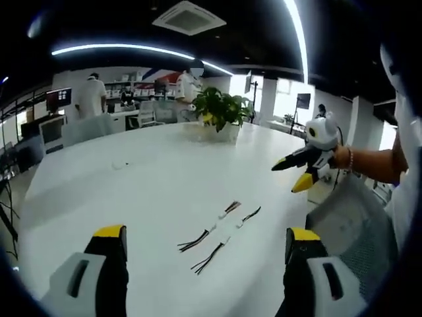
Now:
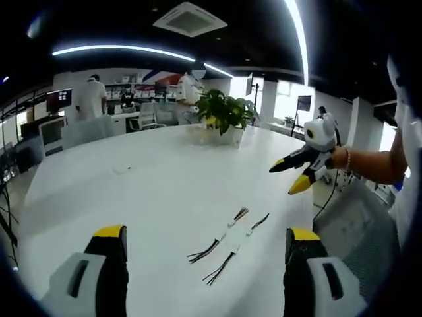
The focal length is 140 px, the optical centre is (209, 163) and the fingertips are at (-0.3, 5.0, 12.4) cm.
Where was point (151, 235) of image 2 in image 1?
[145, 226]
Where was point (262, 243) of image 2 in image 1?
[252, 235]
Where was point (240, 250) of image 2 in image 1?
[229, 241]
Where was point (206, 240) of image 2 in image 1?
[197, 230]
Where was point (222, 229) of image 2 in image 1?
[213, 221]
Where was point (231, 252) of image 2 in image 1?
[220, 243]
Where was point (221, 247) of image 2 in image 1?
[210, 238]
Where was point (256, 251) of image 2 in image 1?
[245, 243]
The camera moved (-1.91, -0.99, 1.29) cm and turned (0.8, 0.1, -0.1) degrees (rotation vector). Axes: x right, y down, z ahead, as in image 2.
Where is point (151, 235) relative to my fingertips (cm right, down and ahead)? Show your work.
Same point in image 1: (145, 226)
Lens distortion: too large to triangulate
Estimated depth ≈ 23.0 cm
Right of the camera ≈ -11.4 cm
Down from the camera ≈ 14.0 cm
From the fingertips = (right, down, depth) - fingertips = (-11.4, 14.0, 23.0) - (-0.3, 5.0, 12.4) = (-11.1, 9.0, 10.6) cm
Between the fingers? no
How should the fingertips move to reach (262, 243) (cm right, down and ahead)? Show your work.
Same point in image 1: (252, 235)
Lens distortion: too large to triangulate
Estimated depth ≈ 23.5 cm
Right of the camera ≈ 10.6 cm
Down from the camera ≈ 16.1 cm
From the fingertips = (right, down, depth) - fingertips = (10.6, 16.1, 23.5) - (-0.3, 5.0, 12.4) = (10.9, 11.1, 11.1) cm
Between the fingers? no
